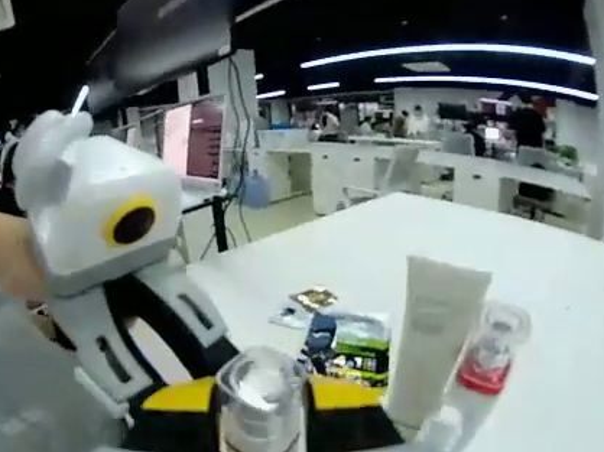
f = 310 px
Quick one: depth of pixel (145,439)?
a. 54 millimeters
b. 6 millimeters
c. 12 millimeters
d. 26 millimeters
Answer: a
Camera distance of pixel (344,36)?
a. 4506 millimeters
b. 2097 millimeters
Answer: a
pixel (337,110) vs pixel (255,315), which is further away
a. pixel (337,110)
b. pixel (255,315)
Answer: a
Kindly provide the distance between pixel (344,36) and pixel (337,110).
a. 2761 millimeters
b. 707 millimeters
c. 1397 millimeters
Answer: c
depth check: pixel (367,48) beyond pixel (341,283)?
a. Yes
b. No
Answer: a
